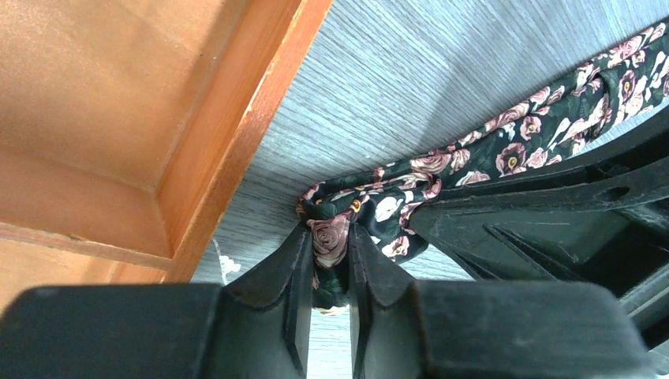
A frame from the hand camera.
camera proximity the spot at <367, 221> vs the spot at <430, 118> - the spot at <367, 221>
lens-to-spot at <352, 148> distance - 6.1in
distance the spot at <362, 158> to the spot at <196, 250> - 3.8in
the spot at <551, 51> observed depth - 8.1in
